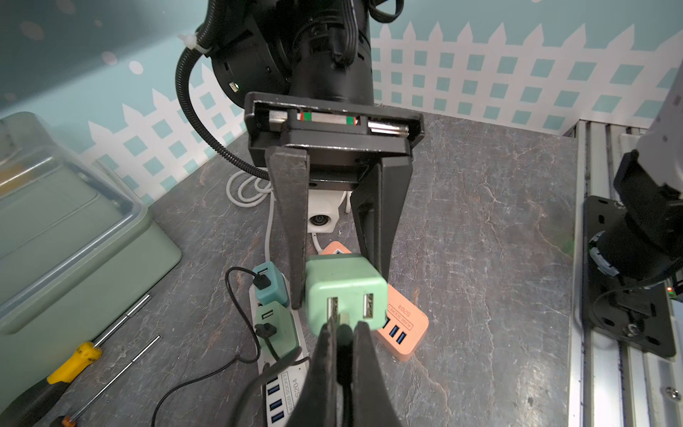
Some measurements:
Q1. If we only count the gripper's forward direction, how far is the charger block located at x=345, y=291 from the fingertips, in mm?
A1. Roughly 25 mm ahead of the tips.

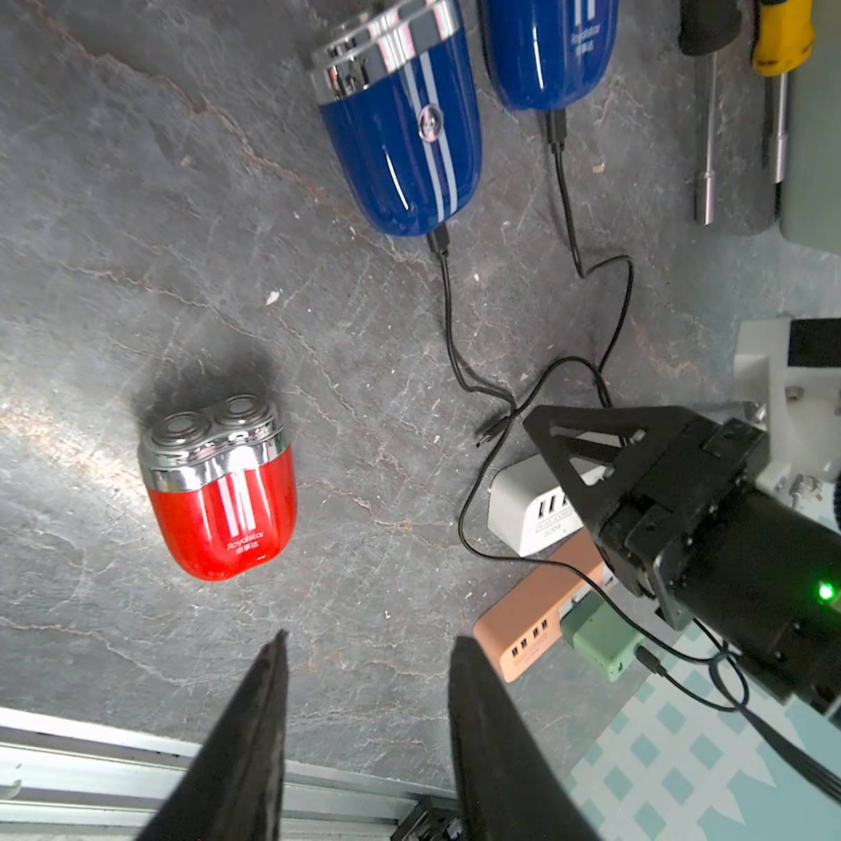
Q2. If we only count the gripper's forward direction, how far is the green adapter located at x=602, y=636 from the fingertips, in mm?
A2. Roughly 184 mm ahead of the tips.

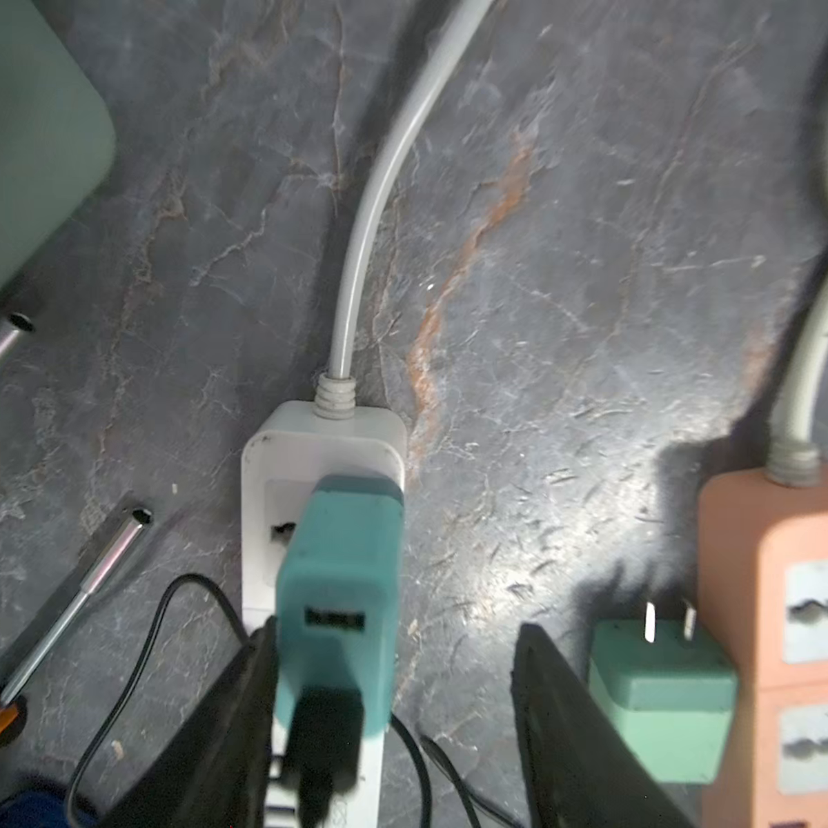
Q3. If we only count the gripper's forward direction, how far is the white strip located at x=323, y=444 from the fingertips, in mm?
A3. Roughly 52 mm ahead of the tips.

